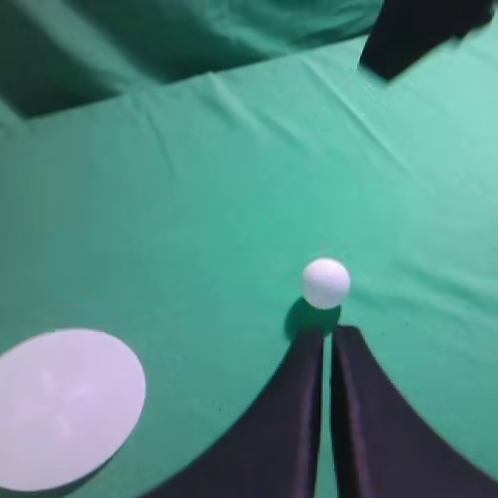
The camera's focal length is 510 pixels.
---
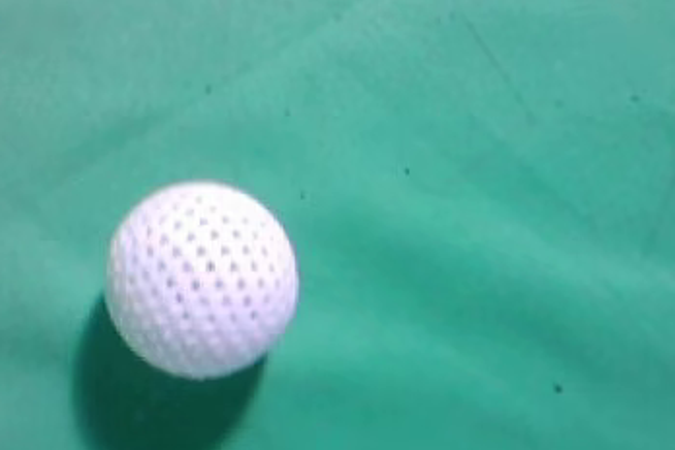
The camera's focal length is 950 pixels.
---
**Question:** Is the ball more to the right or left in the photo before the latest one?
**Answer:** right

